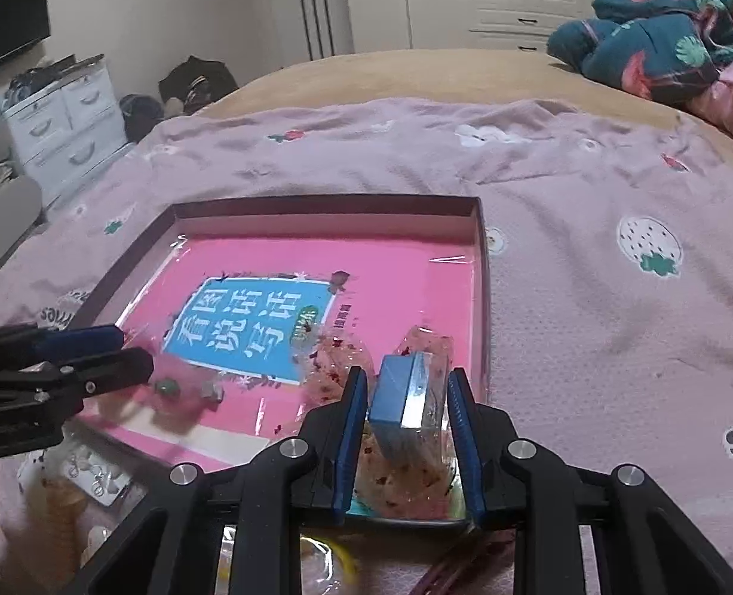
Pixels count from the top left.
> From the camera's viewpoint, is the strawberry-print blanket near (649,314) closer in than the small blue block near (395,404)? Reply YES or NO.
NO.
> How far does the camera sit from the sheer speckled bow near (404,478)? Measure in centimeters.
Close to 13.0 centimeters.
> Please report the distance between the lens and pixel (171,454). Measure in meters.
I'd estimate 0.182 meters.
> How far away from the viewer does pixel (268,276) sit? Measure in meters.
About 0.282 meters from the camera.
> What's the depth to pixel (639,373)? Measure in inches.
Estimated at 6.5 inches.
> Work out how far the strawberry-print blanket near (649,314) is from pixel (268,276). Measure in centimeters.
I'd say 27.9 centimeters.
